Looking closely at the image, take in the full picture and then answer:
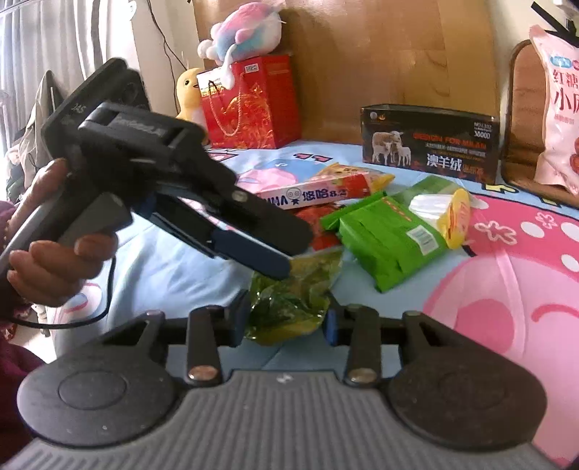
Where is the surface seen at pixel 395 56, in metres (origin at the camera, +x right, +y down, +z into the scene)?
(0.199, -0.309, 0.370)

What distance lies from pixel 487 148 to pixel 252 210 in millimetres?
313

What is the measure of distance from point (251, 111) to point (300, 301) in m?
0.475

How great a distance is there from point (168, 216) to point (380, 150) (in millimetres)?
303

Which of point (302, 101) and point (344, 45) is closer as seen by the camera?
point (344, 45)

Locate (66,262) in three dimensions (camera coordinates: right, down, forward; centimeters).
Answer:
(-13.0, 1.9, 12.3)

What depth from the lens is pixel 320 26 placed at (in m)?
0.420

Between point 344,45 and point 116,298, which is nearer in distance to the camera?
point 116,298

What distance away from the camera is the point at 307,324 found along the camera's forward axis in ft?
0.391

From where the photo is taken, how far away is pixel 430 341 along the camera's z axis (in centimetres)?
7.1

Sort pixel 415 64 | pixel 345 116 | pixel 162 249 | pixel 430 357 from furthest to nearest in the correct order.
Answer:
1. pixel 345 116
2. pixel 415 64
3. pixel 162 249
4. pixel 430 357

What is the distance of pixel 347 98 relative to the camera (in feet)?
1.583

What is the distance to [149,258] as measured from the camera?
0.798 feet

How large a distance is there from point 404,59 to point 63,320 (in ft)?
1.952

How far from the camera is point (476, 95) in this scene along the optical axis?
1.043 feet

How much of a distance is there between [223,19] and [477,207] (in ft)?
2.355

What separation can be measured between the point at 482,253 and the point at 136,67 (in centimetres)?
97.9

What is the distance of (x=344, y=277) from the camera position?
0.179m

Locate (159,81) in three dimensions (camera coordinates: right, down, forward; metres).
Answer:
(-0.404, -0.493, 0.716)

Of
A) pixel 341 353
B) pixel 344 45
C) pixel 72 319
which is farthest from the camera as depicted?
pixel 344 45

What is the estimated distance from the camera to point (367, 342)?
7.0cm

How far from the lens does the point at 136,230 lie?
30.1cm
